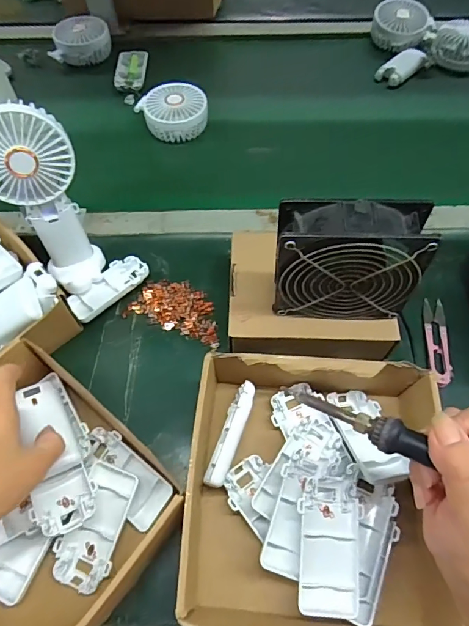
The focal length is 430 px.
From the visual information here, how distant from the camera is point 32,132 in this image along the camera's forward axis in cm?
37.3

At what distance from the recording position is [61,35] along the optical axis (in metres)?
0.70

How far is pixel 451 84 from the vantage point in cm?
71.7

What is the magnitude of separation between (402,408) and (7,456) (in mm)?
340

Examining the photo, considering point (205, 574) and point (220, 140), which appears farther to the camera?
point (220, 140)

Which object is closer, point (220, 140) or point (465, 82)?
point (220, 140)

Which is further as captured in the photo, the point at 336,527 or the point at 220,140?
the point at 220,140

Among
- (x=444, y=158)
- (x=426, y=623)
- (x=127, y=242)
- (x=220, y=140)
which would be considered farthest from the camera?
(x=444, y=158)

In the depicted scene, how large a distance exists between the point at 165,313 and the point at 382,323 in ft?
0.74

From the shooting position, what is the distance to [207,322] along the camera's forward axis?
1.546ft

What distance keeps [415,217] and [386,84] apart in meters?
0.48

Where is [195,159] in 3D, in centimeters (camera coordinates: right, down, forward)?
(-5.8, -22.5, 63.0)

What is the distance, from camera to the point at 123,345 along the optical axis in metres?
0.46

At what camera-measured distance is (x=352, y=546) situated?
33.3cm

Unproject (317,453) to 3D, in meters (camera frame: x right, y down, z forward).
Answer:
(0.075, 0.127, 0.389)

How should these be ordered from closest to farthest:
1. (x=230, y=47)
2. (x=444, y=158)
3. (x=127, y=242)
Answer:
(x=127, y=242) < (x=444, y=158) < (x=230, y=47)

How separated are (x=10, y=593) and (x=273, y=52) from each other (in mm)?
853

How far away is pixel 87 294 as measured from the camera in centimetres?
48.5

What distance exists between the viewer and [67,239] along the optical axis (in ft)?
1.51

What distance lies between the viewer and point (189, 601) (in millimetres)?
346

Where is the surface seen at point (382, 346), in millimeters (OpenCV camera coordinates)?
(144, 33, 418)

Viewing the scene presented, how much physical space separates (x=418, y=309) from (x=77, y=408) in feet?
1.23

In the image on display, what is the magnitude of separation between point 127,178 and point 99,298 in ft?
0.70
